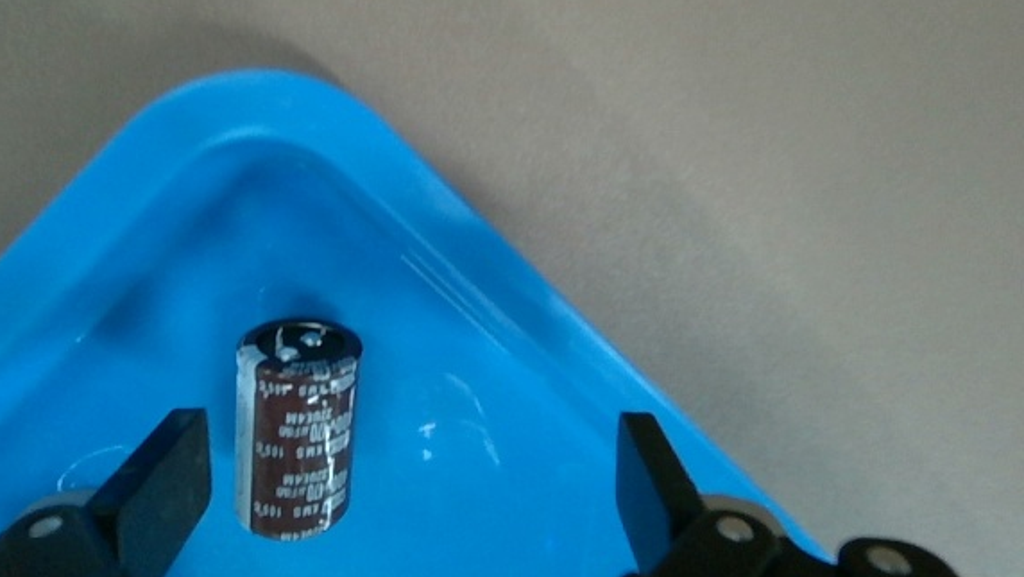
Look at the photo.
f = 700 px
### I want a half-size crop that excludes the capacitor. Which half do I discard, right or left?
left

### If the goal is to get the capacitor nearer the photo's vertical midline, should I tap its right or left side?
left

